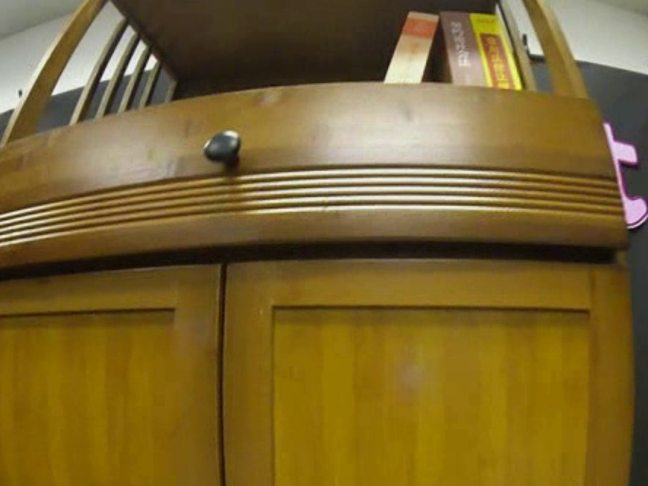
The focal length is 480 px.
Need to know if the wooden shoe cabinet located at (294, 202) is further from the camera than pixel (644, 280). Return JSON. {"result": false}
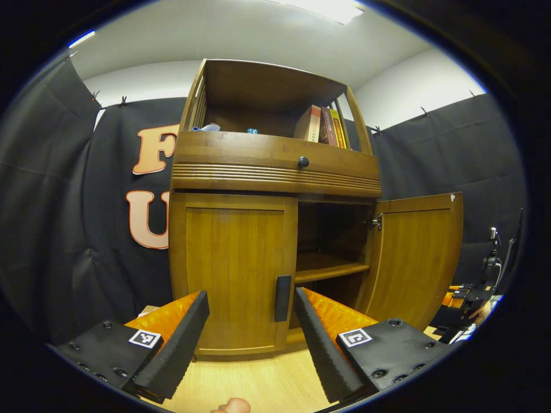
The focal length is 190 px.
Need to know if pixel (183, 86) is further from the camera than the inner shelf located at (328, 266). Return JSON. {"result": true}
